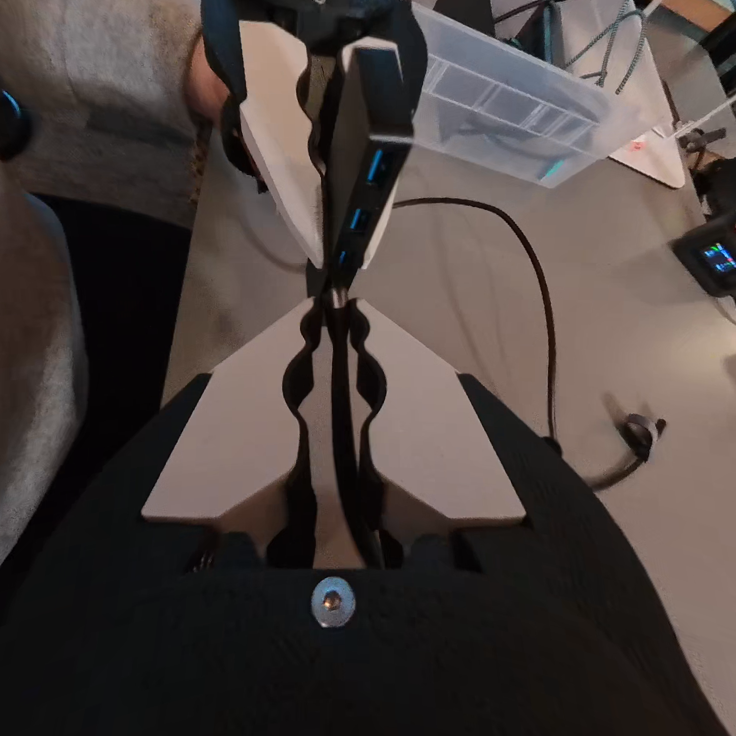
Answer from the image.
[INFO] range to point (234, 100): 12.7 cm
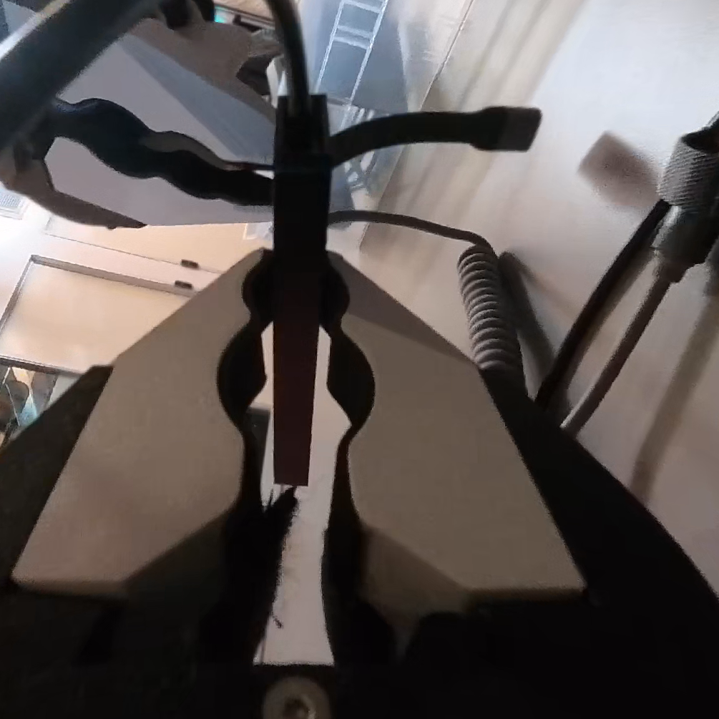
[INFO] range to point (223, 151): 15.0 cm
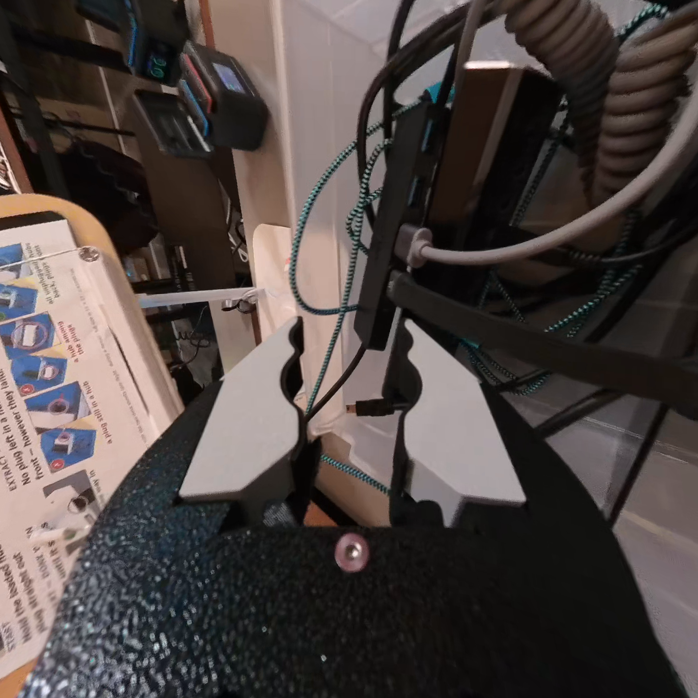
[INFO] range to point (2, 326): 20.7 cm
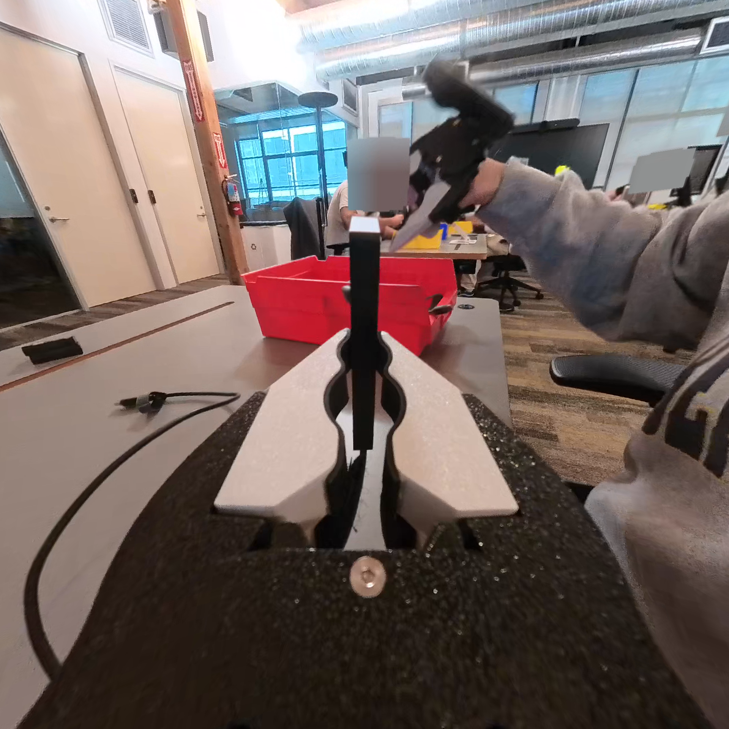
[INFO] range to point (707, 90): 430.4 cm
